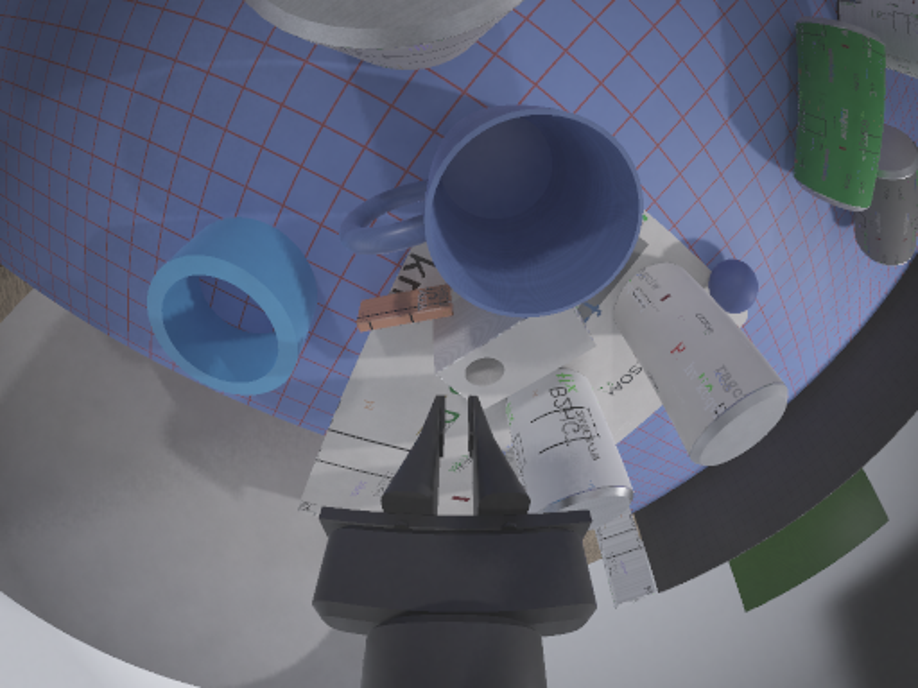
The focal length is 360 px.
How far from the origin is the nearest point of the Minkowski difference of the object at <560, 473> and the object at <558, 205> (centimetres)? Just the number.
12

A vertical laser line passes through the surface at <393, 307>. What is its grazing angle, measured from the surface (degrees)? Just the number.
1

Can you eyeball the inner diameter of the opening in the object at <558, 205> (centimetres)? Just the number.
7

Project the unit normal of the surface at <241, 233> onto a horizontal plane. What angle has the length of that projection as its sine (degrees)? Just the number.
90

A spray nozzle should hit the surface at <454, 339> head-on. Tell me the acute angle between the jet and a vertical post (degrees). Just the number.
90

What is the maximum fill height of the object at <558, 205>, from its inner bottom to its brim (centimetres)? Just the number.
8

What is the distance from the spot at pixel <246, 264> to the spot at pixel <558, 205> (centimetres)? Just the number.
15

